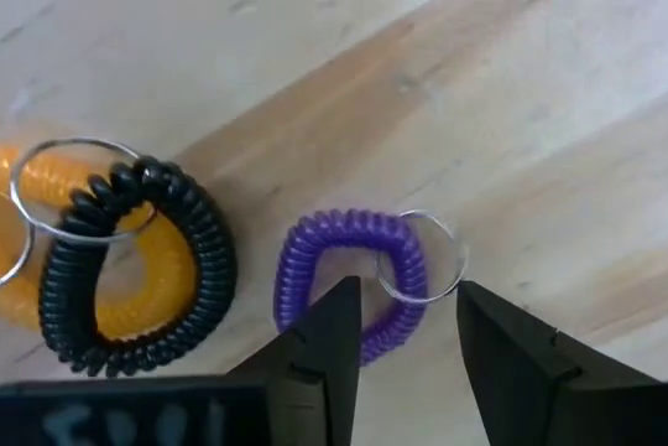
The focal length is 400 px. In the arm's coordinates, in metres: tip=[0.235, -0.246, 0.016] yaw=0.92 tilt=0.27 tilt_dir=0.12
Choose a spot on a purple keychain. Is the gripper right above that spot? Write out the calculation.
Purple keychain: at (407, 269)
Going straight down, the gripper lands at: (415, 296)
Gap right in the image ≈ -0.002 m
Gap up in the image ≈ 0.011 m
Image right, in the arm's axes = (cos(yaw), sin(yaw)) = (cos(0.92), sin(0.92)) = (0.606, 0.796)
Image up, in the arm's axes = (-sin(yaw), cos(yaw)) = (-0.796, 0.606)
Move = gap right × image right + gap up × image up = -0.002 × (0.606, 0.796) + 0.011 × (-0.796, 0.606) = (-0.010, 0.005) m
Goal = tip + move = (0.235, -0.246) + (-0.010, 0.005) = (0.225, -0.241) m
Length of the move = √((-0.010)² + 0.005²) = 0.011 m
Lined up (within 0.02 m)? 0.011 < 0.02, so yes
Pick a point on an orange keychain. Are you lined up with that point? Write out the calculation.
Orange keychain: at (4, 252)
Going straight down, the gripper lands at: (415, 296)
Gap right in the image ≈ -0.096 m
Gap up in the image ≈ 0.021 m
Image right, in the arm's axes = (cos(yaw), sin(yaw)) = (cos(0.92), sin(0.92)) = (0.606, 0.796)
Image up, in the arm's axes = (-sin(yaw), cos(yaw)) = (-0.796, 0.606)
Move = gap right × image right + gap up × image up = -0.096 × (0.606, 0.796) + 0.021 × (-0.796, 0.606) = (-0.075, -0.064) m
Goal = tip + move = (0.235, -0.246) + (-0.075, -0.064) = (0.160, -0.310) m
Length of the move = √((-0.075)² + (-0.064)²) = 0.099 m
Lined up (within 0.02 m)? 0.099 ≥ 0.02, so no
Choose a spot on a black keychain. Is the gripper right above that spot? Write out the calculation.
Black keychain: at (135, 268)
Going straight down, the gripper lands at: (415, 296)
Gap right in the image ≈ -0.070 m
Gap up in the image ≈ 0.013 m
Image right, in the arm's axes = (cos(yaw), sin(yaw)) = (cos(0.92), sin(0.92)) = (0.606, 0.796)
Image up, in the arm's axes = (-sin(yaw), cos(yaw)) = (-0.796, 0.606)
Move = gap right × image right + gap up × image up = -0.070 × (0.606, 0.796) + 0.013 × (-0.796, 0.606) = (-0.053, -0.048) m
Goal = tip + move = (0.235, -0.246) + (-0.053, -0.048) = (0.182, -0.294) m
Length of the move = √((-0.053)² + (-0.048)²) = 0.072 m
Lined up (within 0.02 m)? 0.072 ≥ 0.02, so no
